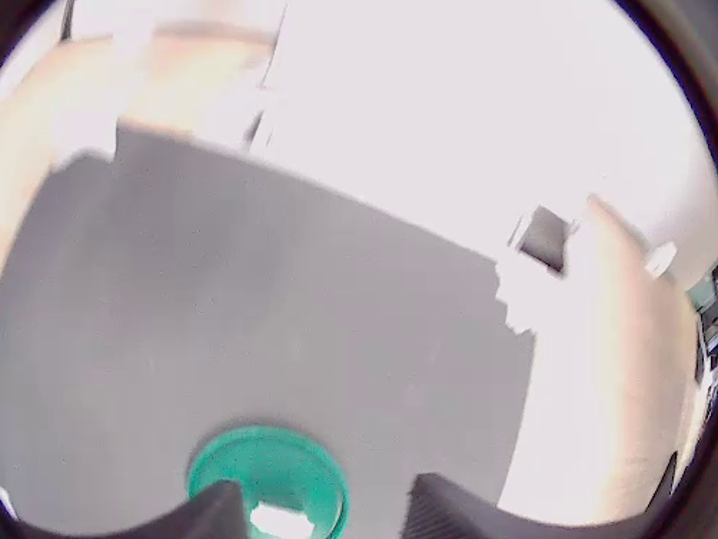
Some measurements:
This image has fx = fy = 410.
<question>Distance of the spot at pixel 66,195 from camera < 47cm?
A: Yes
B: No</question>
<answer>A</answer>
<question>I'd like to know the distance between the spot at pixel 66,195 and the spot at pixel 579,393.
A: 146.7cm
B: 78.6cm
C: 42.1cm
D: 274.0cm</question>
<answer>C</answer>
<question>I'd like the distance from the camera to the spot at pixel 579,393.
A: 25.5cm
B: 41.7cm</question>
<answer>A</answer>
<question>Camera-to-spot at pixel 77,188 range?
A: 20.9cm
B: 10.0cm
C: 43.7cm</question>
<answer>A</answer>
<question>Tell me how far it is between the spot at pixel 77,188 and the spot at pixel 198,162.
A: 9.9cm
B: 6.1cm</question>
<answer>A</answer>
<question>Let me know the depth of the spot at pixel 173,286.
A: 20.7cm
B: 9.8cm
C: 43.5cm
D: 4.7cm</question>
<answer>A</answer>
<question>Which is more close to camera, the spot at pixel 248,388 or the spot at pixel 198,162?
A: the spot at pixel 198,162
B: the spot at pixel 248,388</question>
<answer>B</answer>
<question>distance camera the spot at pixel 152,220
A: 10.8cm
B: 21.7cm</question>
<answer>B</answer>
